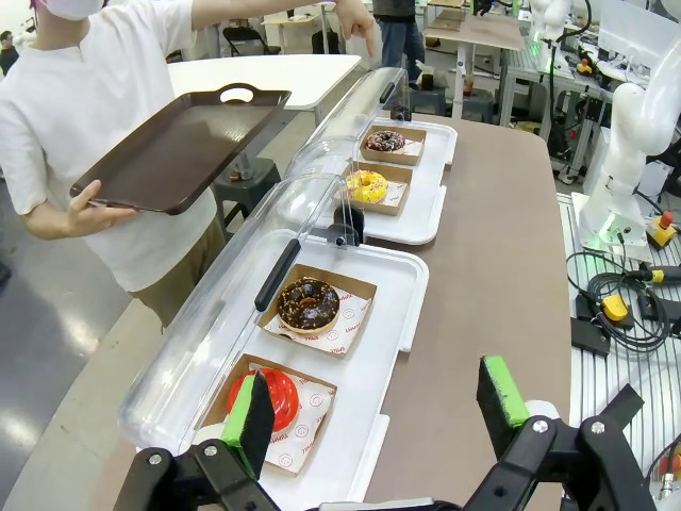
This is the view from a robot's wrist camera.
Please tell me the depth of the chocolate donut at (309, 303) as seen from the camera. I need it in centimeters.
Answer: 56.3 cm.
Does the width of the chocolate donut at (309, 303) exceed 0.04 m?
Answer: Yes.
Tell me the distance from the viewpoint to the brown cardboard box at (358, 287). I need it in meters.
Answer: 0.593 m.
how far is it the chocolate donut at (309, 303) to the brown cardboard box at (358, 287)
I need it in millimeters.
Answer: 82 mm.
